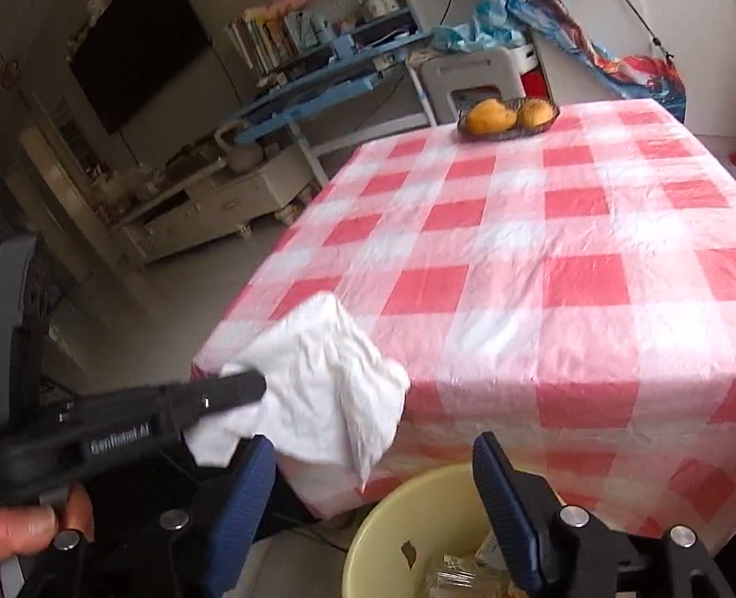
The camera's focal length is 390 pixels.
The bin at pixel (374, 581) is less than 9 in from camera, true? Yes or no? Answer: No.
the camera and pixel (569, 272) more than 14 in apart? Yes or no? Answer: No.
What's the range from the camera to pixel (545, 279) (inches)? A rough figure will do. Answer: Around 9 in.
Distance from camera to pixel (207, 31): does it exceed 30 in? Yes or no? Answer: Yes.
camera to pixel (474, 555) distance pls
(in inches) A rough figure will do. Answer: Around 14 in.
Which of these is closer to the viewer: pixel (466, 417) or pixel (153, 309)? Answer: Pixel (466, 417).
